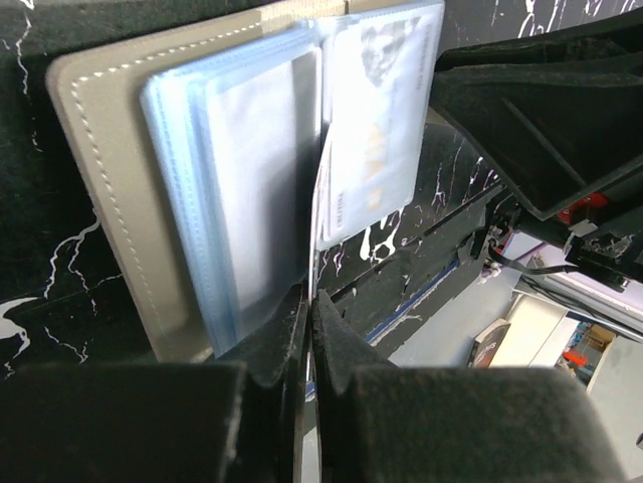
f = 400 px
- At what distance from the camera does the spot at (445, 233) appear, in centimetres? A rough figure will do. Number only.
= 32
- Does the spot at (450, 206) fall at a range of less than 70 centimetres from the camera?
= yep
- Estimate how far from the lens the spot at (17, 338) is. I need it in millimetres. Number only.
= 103
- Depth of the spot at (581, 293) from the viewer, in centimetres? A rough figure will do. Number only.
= 70
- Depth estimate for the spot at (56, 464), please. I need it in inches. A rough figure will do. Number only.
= 1
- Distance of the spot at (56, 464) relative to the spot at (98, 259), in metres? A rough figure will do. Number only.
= 0.09
